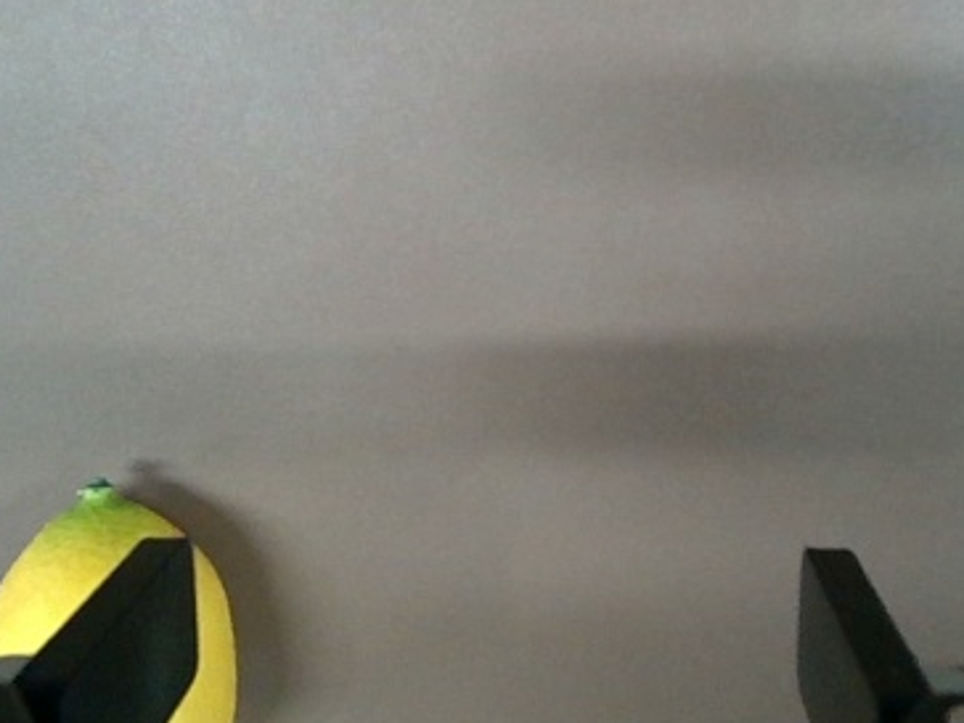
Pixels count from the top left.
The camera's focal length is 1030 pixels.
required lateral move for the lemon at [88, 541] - left
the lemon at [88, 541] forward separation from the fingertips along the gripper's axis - 9.9 cm
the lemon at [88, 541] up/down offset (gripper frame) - 3.3 cm down
